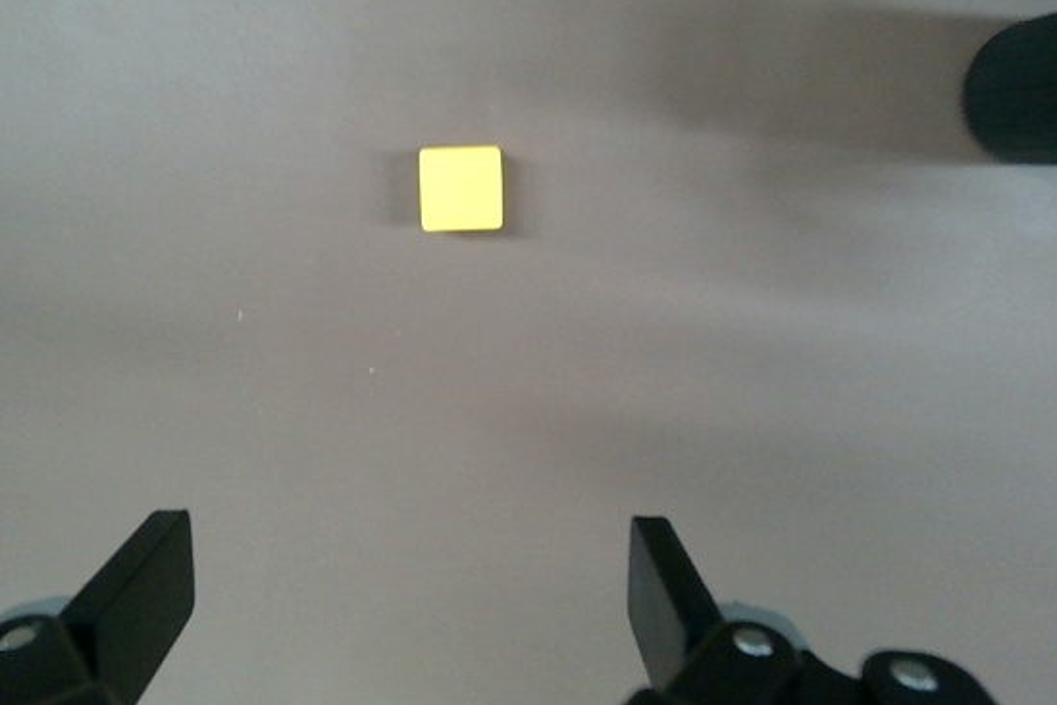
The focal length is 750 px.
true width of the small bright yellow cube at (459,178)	1.9 in
